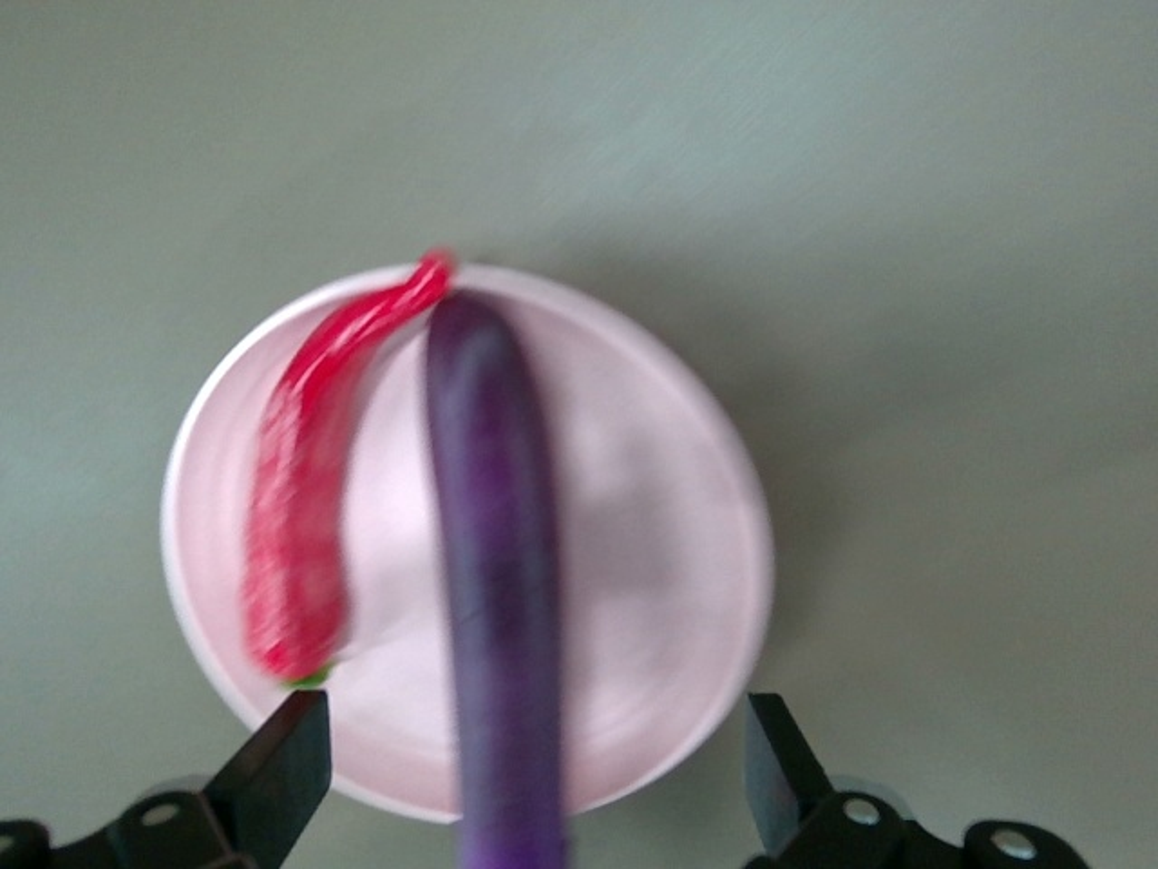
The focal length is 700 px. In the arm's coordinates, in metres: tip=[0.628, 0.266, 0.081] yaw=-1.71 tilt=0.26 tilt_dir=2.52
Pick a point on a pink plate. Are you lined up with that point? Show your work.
Pink plate: pixel (652, 544)
Where the gripper would land: (584, 545)
Gap right in the image ≈ 0.024 m
Gap up in the image ≈ 0.001 m
Image right, in the arm's axes = (cos(yaw), sin(yaw)) = (cos(-1.71), sin(-1.71)) = (-0.139, -0.990)
Image up, in the arm's axes = (-sin(yaw), cos(yaw)) = (0.990, -0.139)
Move = gap right × image right + gap up × image up = 0.024 × (-0.139, -0.990) + 0.001 × (0.990, -0.139) = (-0.002, -0.024) m
Target = tip + move = (0.628, 0.266) + (-0.002, -0.024) = (0.626, 0.242) m
Length of the move = √((-0.002)² + (-0.024)²) = 0.024 m
Lined up (within 0.02 m)? 0.024 ≥ 0.02, so no
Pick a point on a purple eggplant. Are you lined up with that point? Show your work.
Purple eggplant: pixel (491, 544)
Where the gripper would land: (584, 545)
Gap right in the image ≈ -0.024 m
Gap up in the image ≈ 0.015 m
Image right, in the arm's axes = (cos(yaw), sin(yaw)) = (cos(-1.71), sin(-1.71)) = (-0.139, -0.990)
Image up, in the arm's axes = (-sin(yaw), cos(yaw)) = (0.990, -0.139)
Move = gap right × image right + gap up × image up = -0.024 × (-0.139, -0.990) + 0.015 × (0.990, -0.139) = (0.018, 0.022) m
Target = tip + move = (0.628, 0.266) + (0.018, 0.022) = (0.646, 0.288) m
Length of the move = √(0.018² + 0.022²) = 0.028 m
Lined up (within 0.02 m)? 0.028 ≥ 0.02, so no
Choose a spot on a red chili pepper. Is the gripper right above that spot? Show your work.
Red chili pepper: pixel (301, 525)
Where the gripper would land: (584, 545)
Gap right in the image ≈ -0.092 m
Gap up in the image ≈ 0.013 m
Image right, in the arm's axes = (cos(yaw), sin(yaw)) = (cos(-1.71), sin(-1.71)) = (-0.139, -0.990)
Image up, in the arm's axes = (-sin(yaw), cos(yaw)) = (0.990, -0.139)
Move = gap right × image right + gap up × image up = -0.092 × (-0.139, -0.990) + 0.013 × (0.990, -0.139) = (0.026, 0.089) m
Target = tip + move = (0.628, 0.266) + (0.026, 0.089) = (0.654, 0.355) m
Length of the move = √(0.026² + 0.089²) = 0.093 m
Lined up (within 0.02 m)? 0.093 ≥ 0.02, so no
